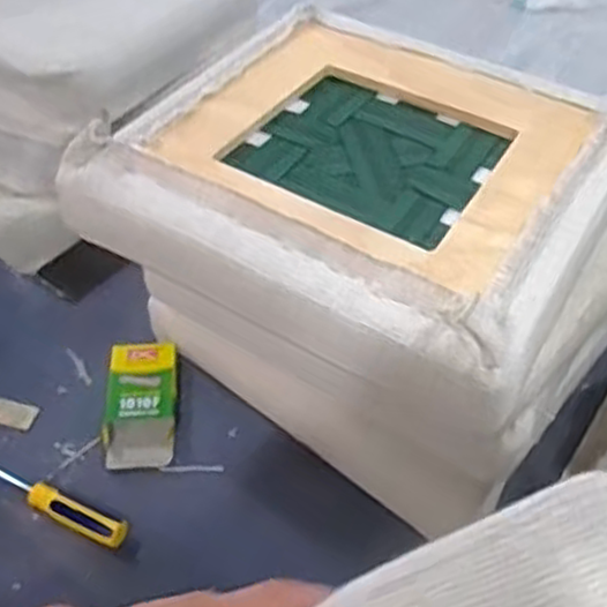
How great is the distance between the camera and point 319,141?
870 millimetres

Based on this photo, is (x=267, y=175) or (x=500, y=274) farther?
(x=267, y=175)

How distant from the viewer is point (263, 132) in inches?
34.54

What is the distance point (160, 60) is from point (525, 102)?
0.518 m

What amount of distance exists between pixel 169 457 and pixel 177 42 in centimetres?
56.8

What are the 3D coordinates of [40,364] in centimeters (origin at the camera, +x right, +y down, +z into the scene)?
(-33.4, 7.7, 106.1)

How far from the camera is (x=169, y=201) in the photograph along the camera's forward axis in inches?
30.56

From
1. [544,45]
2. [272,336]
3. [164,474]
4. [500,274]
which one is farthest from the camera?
[544,45]

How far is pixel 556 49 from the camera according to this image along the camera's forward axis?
2.009 meters

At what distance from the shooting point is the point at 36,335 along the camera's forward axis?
3.596 ft

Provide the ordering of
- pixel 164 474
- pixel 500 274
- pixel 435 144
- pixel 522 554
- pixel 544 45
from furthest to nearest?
pixel 544 45 > pixel 164 474 > pixel 435 144 > pixel 500 274 > pixel 522 554

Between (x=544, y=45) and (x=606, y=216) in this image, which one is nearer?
(x=606, y=216)

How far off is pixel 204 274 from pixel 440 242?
0.213 meters

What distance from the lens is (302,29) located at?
0.981 m

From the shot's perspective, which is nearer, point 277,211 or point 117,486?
point 277,211

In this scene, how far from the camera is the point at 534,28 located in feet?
6.838

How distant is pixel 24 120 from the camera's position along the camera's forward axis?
1164 millimetres

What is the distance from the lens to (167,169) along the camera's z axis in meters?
0.786

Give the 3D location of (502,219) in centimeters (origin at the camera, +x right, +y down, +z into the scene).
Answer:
(17.8, -7.5, 75.6)

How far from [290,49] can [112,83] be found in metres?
0.293

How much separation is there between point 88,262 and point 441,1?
1.428 metres

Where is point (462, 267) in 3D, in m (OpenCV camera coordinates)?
(0.134, -0.031, 0.713)

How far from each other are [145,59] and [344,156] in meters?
0.422
